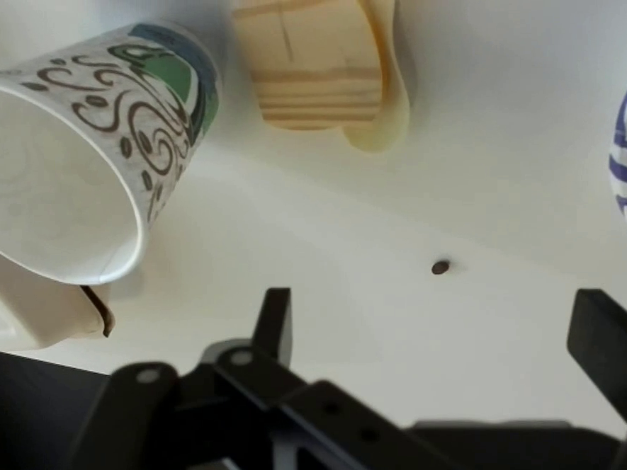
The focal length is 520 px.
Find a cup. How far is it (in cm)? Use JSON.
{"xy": [58, 140], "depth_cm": 24.0}
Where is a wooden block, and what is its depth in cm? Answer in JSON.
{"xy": [307, 37], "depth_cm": 23.3}
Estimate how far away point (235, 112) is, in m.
0.276
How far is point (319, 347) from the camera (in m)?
0.389
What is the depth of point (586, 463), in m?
0.087
